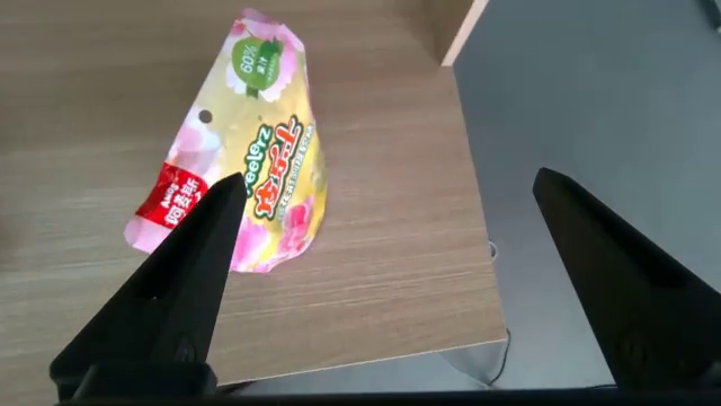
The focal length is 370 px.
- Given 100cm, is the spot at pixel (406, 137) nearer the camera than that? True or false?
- true
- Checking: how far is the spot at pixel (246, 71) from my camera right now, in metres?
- around 0.237m
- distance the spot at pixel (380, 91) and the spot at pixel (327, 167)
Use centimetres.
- around 11.0cm
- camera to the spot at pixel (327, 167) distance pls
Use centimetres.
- around 40.0cm
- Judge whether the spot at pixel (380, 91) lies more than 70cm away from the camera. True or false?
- false
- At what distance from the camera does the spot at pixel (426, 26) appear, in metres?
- around 0.445m
